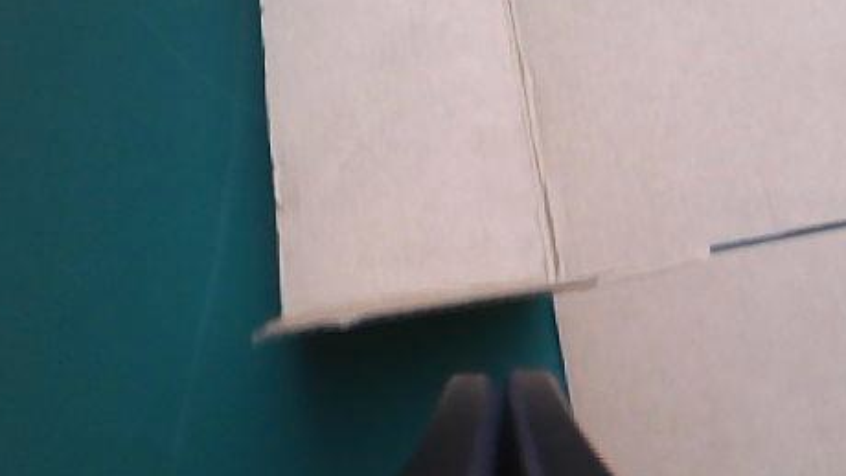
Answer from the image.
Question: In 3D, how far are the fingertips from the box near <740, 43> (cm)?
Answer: 27.0 centimetres.

